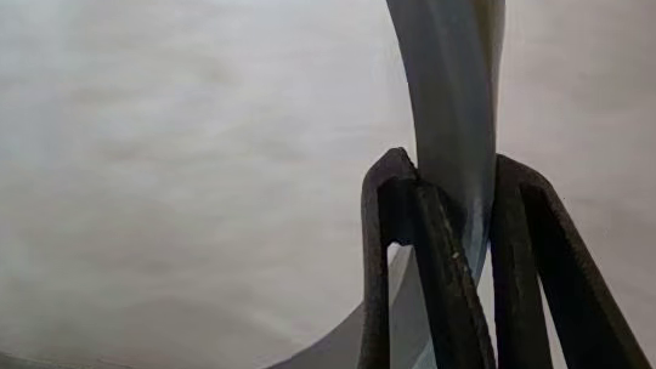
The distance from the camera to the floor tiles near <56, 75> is 500 mm.
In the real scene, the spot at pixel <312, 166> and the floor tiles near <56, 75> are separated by 170 mm, point to point.
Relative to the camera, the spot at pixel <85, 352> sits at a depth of 657 mm.
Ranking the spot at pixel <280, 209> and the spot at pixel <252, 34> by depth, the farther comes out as the spot at pixel <280, 209>.
